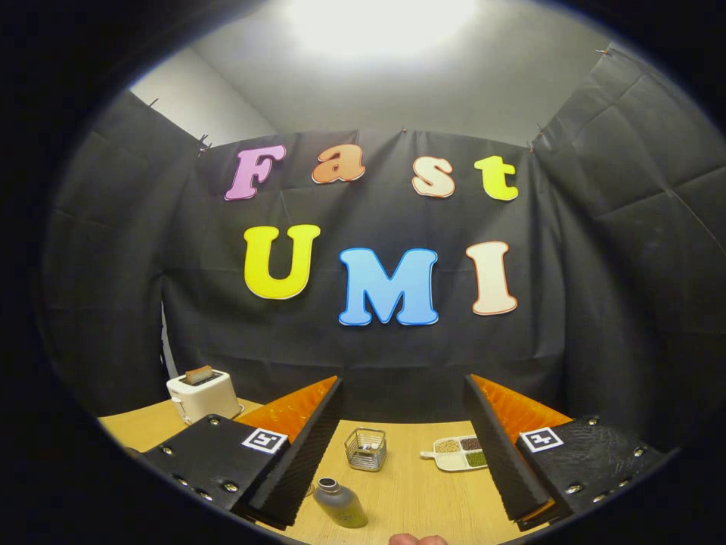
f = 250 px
By my estimate, point (567, 345) is 62.9 cm from the camera.
By my estimate, point (464, 228) is 85.3 cm from the camera.
Between point (592, 372) and point (224, 189), the one closer to the camera is point (592, 372).
The image puts point (396, 108) at a depth of 175.0 cm.
